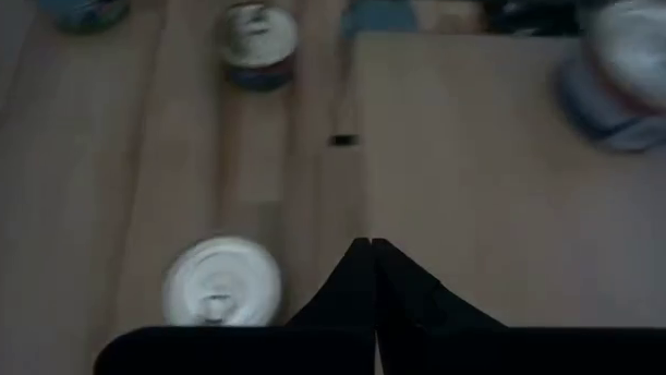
**From the camera, how far is point <52, 134>?**
336 millimetres.

**From the camera, how far is point <598, 202>?**
188 millimetres.

**From the camera, how far is point <249, 72>?**
340 millimetres.

**From the camera, how far is point <579, 70>?**
197 millimetres.

